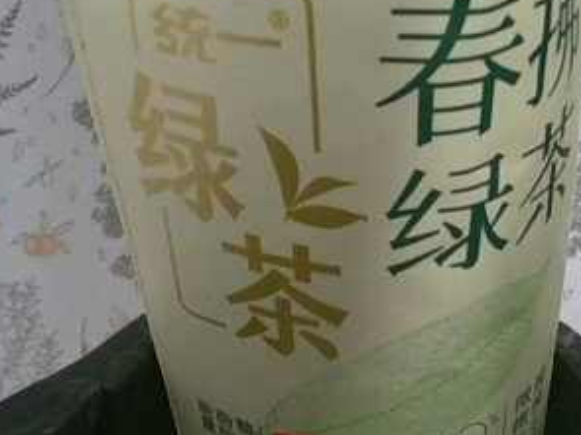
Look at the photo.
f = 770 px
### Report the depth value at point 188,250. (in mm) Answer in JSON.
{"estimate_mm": 86}

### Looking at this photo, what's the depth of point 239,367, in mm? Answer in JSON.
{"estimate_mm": 92}

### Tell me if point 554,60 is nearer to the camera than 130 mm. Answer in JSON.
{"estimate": true}

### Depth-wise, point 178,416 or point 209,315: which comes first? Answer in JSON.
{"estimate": "point 209,315"}

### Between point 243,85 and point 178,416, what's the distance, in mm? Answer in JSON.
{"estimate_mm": 58}

